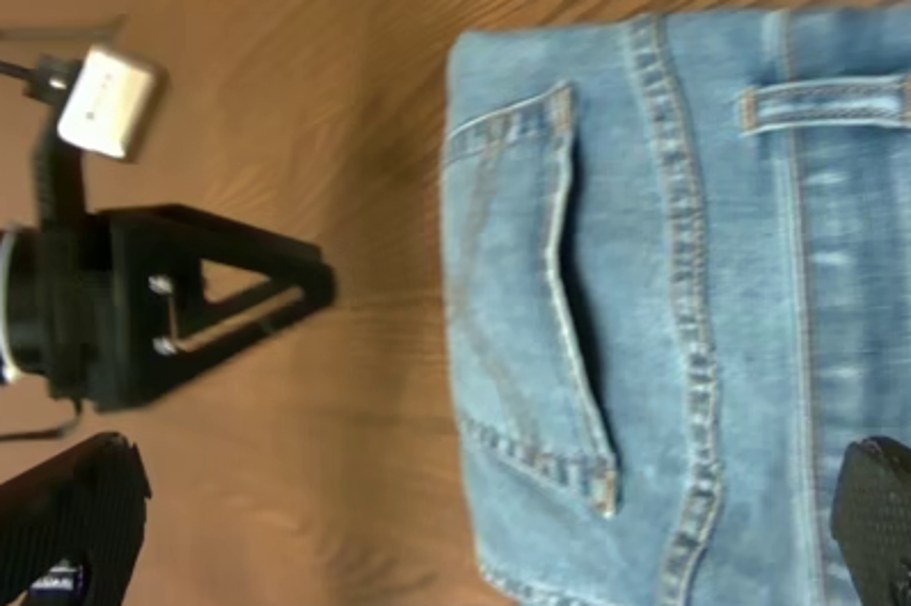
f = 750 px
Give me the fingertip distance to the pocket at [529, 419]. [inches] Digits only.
7.0
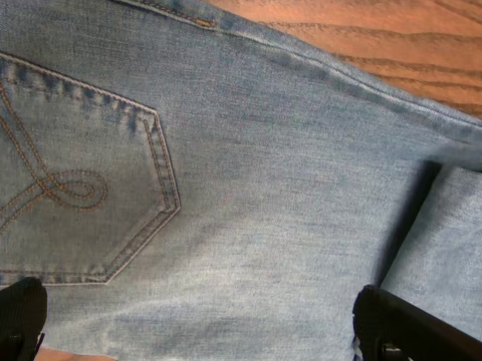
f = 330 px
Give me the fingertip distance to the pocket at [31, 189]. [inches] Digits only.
5.5
